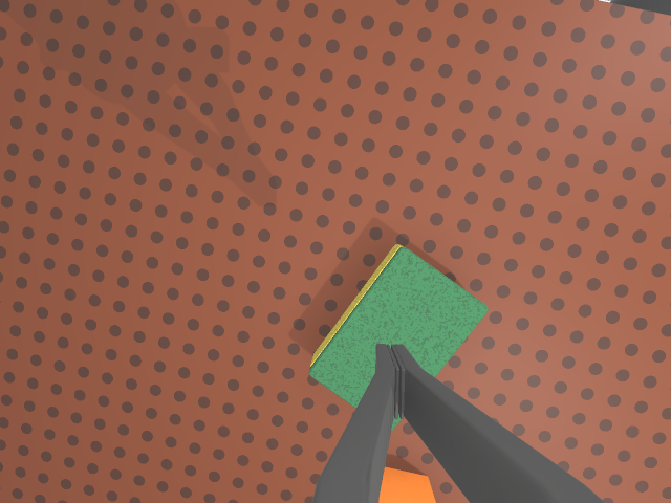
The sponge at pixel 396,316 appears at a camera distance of 8.1 in.
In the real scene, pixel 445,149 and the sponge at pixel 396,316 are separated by 5.0 in, point to point.
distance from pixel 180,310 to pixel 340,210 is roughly 5.9 in
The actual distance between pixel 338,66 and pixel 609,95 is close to 7.6 in.
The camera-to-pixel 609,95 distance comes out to 8.5 in.
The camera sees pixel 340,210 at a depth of 9.2 in.
